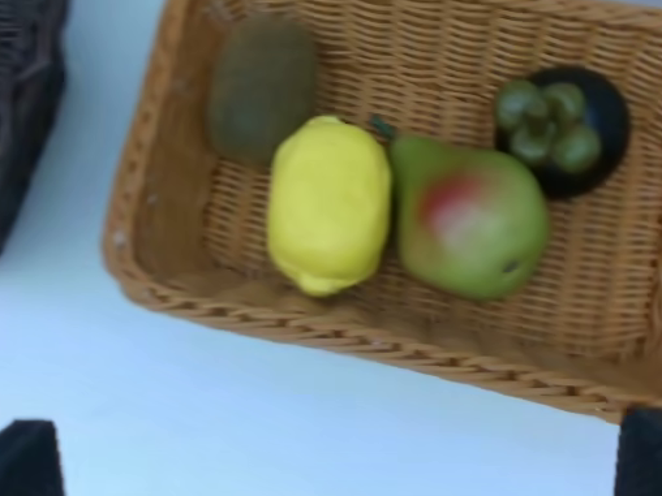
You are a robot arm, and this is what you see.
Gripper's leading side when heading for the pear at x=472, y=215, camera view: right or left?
Right
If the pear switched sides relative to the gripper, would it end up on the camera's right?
No
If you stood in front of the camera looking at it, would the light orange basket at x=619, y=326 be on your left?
Yes
